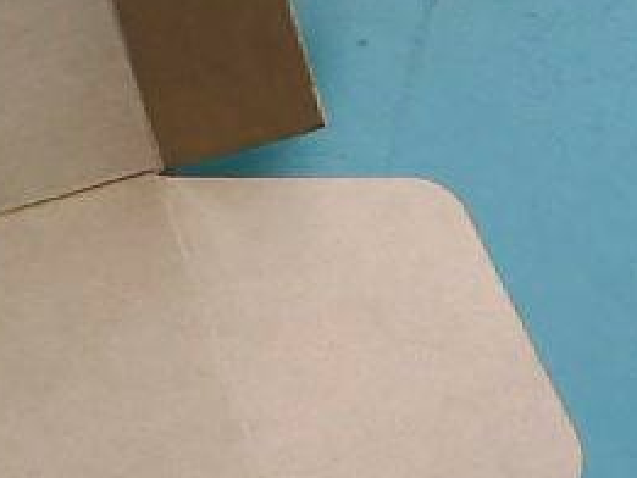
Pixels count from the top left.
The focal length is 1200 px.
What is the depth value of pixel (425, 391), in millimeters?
388 mm

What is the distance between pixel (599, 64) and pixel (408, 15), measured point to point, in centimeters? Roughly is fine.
7 cm

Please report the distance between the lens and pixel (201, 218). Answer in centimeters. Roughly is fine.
41 cm

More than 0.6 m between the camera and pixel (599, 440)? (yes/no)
no

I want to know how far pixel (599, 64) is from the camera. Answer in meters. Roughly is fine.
0.46 m

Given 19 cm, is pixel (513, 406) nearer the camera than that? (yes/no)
no

